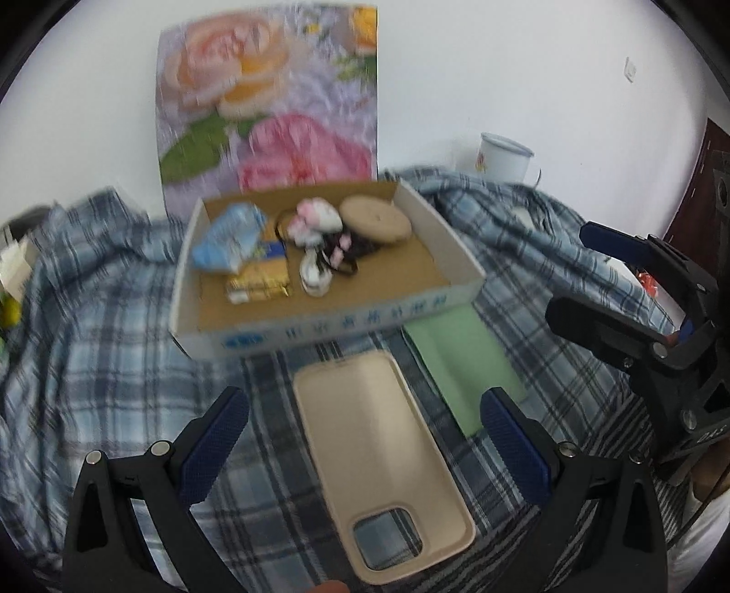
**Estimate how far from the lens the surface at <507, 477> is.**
about 14.2cm

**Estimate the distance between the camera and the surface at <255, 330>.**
about 16.6cm

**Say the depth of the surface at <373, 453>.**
about 15.3cm

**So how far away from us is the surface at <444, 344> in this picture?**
about 20.6cm

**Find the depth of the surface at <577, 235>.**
about 35.0cm

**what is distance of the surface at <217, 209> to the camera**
about 26.4cm

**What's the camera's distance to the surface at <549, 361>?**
about 20.5cm

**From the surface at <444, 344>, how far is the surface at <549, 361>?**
about 10.4cm

